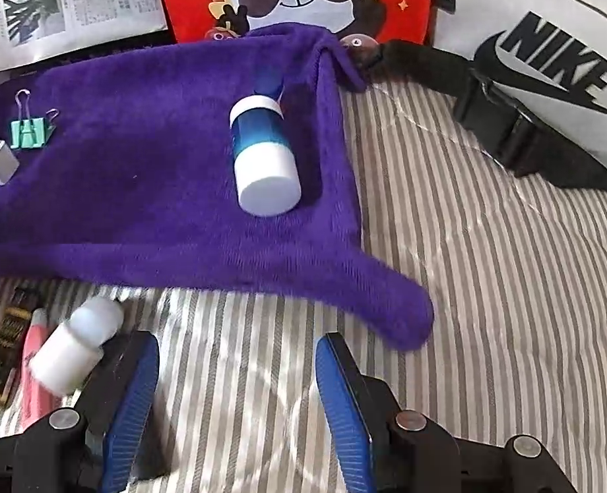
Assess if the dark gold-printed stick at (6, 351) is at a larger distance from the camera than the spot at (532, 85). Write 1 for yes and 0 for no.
0
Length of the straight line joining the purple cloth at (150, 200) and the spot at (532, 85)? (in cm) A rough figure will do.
29
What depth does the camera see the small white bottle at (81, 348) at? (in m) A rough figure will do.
0.17
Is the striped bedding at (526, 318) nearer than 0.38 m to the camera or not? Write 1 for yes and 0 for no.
1
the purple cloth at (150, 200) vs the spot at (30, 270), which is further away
purple cloth at (150, 200)
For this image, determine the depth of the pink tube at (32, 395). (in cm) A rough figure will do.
17
